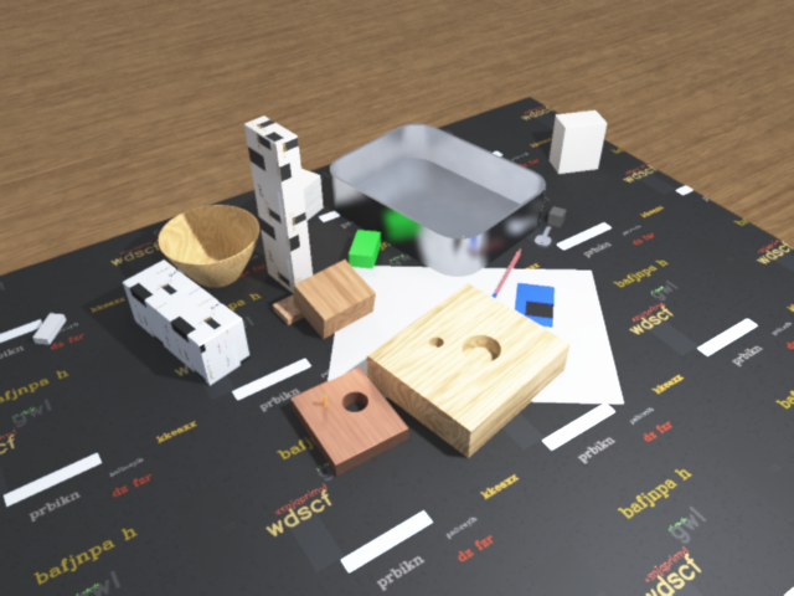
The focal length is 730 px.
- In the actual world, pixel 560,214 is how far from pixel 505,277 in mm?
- 169 millimeters
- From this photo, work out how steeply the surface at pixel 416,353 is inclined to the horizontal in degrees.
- 0°
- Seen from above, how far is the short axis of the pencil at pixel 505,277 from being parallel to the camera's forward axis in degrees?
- 65°
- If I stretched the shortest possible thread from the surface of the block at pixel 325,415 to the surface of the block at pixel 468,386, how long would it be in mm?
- 5 millimeters
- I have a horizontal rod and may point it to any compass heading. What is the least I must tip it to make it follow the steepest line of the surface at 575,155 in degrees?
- 90°
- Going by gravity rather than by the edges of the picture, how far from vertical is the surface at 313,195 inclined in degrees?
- 0°
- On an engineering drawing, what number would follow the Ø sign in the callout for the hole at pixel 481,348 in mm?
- 48 millimeters
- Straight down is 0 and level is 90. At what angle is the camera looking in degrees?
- 48°
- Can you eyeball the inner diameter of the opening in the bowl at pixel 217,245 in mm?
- 135 millimeters
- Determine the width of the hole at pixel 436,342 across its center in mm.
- 19 millimeters
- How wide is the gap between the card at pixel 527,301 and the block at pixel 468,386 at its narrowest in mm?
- 24 millimeters
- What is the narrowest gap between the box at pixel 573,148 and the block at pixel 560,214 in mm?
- 133 millimeters
